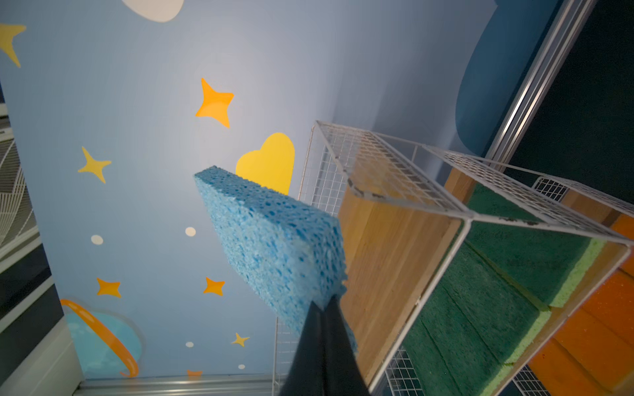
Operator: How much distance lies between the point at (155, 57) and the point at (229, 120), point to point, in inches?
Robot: Around 5.2in.
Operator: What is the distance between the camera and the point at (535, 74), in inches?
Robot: The camera is 15.8in from the point at (535, 74).
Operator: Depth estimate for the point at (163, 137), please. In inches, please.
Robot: I'd estimate 15.3in.
